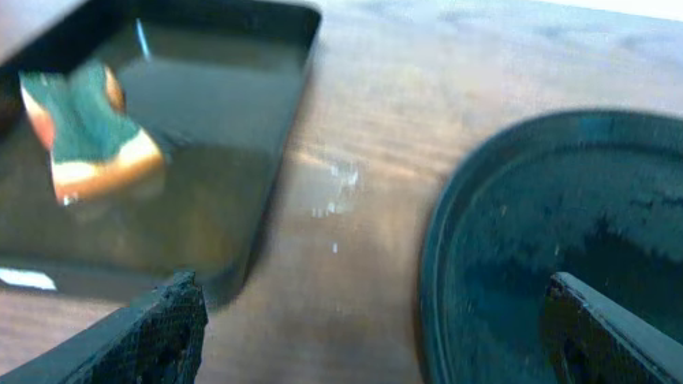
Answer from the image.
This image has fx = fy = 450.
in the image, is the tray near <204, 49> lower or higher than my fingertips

higher

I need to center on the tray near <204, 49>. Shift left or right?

left

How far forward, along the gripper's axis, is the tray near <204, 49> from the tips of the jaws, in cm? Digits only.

30.2

